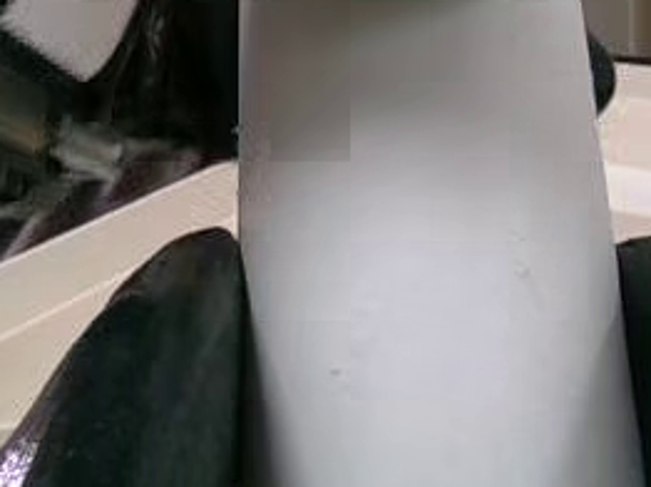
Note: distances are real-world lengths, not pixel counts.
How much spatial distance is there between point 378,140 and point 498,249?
13 millimetres

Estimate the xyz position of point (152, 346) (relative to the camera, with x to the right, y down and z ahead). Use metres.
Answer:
(-0.012, 0.007, 0.072)

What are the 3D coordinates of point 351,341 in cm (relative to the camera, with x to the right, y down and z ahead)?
(0.2, 0.8, 7.9)

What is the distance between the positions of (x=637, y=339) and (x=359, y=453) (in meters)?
0.025

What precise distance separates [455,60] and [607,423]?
0.031 meters

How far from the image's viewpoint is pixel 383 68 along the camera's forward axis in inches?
3.24

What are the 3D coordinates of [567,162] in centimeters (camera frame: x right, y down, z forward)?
(2.0, -0.7, 8.3)

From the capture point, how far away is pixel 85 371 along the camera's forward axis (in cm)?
7.0

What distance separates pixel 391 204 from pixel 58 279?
297 millimetres

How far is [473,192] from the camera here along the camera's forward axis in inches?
3.14

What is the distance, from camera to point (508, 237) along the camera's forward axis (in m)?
0.079

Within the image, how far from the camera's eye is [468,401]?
7.7cm

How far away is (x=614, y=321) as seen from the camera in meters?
0.082

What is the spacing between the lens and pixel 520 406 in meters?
0.077

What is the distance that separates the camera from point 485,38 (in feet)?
0.270

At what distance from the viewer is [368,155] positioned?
0.267ft
